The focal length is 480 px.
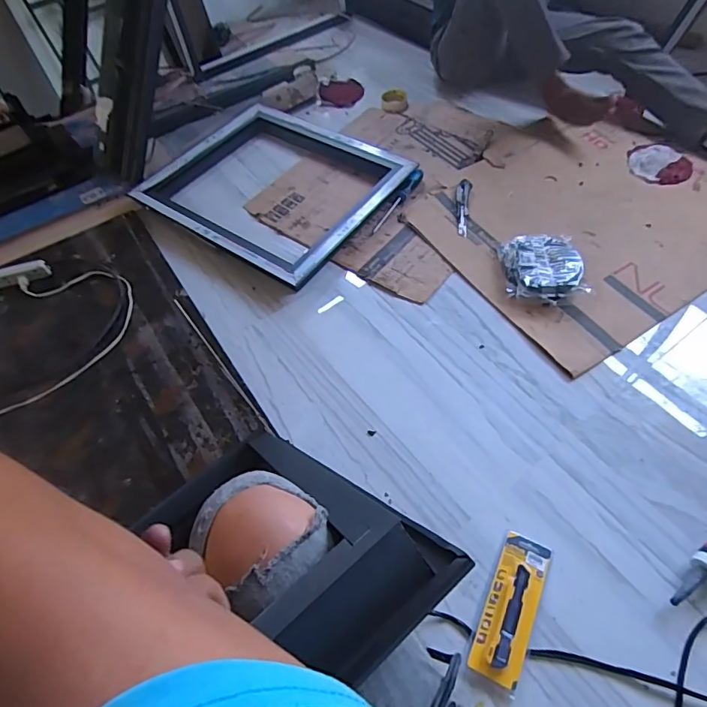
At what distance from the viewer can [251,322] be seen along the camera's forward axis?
1.069 m

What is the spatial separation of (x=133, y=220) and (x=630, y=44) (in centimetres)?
140.2

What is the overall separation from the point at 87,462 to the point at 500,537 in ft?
2.430

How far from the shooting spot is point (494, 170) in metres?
1.292

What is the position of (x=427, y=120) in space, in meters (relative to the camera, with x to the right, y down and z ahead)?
(0.221, -0.698, 1.446)

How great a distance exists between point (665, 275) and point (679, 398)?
307 mm

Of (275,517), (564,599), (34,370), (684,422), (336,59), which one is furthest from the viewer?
(336,59)

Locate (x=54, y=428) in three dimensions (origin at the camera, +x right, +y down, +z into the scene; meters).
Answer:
(-0.578, 0.144, 0.934)

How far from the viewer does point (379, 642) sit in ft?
1.023

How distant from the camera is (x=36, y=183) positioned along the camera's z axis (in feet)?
4.340

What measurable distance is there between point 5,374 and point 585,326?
3.989 feet

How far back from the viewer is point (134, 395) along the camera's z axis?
0.961 meters

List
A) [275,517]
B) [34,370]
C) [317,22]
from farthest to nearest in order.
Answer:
[317,22], [34,370], [275,517]

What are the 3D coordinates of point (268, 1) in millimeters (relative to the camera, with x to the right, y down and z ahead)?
(-330, -1363, 1872)

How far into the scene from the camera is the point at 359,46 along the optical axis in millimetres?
1724

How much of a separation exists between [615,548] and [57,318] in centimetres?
119.0

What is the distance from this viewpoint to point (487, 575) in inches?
29.98

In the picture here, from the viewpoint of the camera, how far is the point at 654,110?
1.344m

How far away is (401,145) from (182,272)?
702 mm

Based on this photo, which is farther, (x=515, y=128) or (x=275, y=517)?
(x=515, y=128)

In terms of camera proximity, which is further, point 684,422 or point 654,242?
point 654,242

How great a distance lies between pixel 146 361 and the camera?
998 millimetres

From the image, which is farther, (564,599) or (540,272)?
(540,272)
